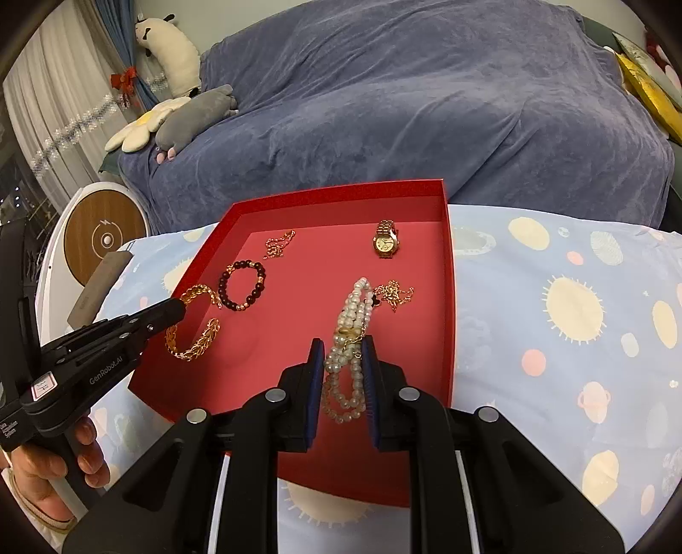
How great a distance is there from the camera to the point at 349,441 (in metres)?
0.146

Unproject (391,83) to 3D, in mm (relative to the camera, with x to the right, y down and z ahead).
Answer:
(157, -614, 659)

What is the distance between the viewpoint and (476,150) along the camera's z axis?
1.728 ft

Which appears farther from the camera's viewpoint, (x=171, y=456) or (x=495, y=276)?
(x=495, y=276)

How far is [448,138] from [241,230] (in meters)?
0.525

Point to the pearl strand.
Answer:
(352, 323)

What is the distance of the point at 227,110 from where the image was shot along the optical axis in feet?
3.199

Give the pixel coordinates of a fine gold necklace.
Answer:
[395, 294]

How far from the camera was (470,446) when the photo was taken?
0.062 m

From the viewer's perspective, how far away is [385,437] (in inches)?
2.56

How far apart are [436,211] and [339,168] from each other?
49.9 cm

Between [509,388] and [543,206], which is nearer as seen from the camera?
[509,388]

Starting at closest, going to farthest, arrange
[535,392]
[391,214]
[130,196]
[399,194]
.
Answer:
[535,392] < [399,194] < [391,214] < [130,196]

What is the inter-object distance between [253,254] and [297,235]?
57mm

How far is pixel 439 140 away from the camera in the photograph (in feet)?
1.793

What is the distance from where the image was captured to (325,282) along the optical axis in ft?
0.785

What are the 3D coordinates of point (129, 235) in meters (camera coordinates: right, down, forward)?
(-0.957, -0.188, 0.888)

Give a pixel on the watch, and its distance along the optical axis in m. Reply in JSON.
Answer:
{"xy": [385, 240], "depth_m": 0.230}

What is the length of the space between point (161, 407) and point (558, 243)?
0.403 meters

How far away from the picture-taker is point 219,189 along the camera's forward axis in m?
0.817
